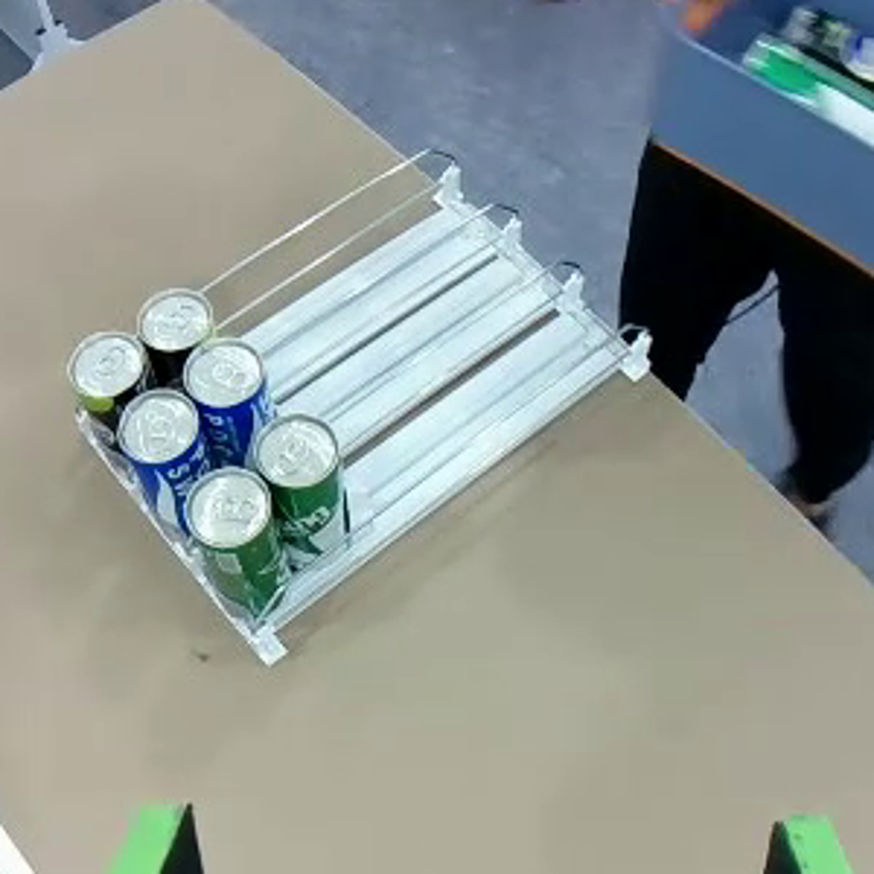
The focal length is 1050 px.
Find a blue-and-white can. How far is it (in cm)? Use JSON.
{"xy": [222, 374], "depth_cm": 64.0}
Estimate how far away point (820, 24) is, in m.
0.63
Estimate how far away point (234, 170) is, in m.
0.89
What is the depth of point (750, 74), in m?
0.59
